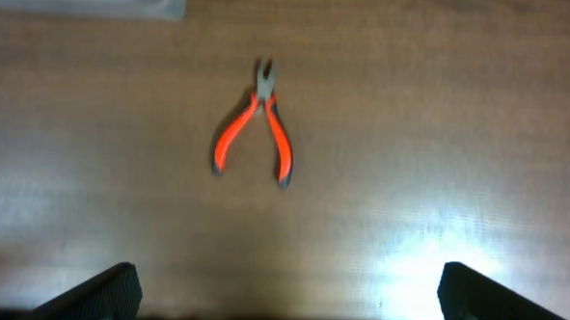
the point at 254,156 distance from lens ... 29.3 centimetres.
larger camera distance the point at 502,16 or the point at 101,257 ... The point at 101,257.
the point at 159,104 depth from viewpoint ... 29.0 centimetres.
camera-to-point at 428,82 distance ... 27.2 centimetres.
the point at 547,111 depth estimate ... 27.1 centimetres.
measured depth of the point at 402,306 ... 31.1 centimetres.
